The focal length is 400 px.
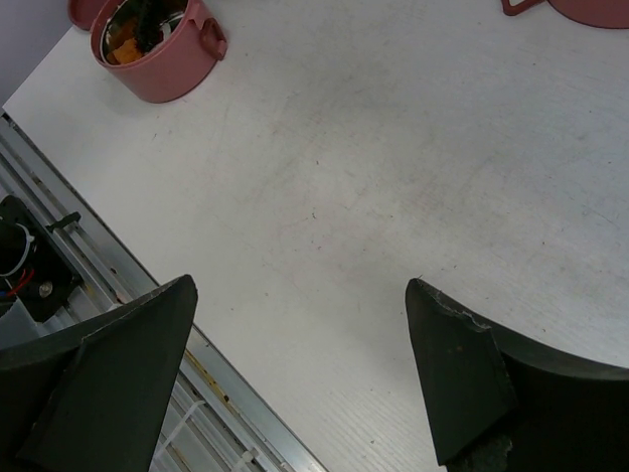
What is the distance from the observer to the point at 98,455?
0.276ft

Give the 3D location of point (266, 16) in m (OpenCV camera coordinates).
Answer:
(-0.060, -0.273, 0.492)

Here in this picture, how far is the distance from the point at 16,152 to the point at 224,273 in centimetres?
43.5

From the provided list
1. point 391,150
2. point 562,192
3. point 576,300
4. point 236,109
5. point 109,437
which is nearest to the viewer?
point 109,437

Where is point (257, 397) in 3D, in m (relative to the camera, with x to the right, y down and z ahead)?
(-0.051, 0.143, 0.345)

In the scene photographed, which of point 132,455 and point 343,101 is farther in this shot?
point 343,101

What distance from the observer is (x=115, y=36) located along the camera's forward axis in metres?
0.501

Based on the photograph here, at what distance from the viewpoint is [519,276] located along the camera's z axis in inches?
12.06

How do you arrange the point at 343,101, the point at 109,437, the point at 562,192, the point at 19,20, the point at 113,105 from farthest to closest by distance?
the point at 19,20 > the point at 113,105 > the point at 343,101 > the point at 562,192 > the point at 109,437

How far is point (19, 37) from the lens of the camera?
0.627 meters

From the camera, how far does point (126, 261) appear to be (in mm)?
448

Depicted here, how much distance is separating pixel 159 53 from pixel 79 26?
0.950 feet

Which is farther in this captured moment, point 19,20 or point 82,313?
point 19,20

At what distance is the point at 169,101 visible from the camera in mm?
499

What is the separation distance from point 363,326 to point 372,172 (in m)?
0.145

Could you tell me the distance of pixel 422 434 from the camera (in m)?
0.293

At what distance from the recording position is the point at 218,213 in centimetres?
42.0

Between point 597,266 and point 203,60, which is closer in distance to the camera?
point 597,266

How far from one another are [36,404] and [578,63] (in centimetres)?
43.6

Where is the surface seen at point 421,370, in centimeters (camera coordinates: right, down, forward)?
(3.5, 4.5, 12.9)

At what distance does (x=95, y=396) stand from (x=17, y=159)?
0.652 m

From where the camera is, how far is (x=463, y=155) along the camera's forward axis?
0.353 metres

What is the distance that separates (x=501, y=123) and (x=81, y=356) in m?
0.369
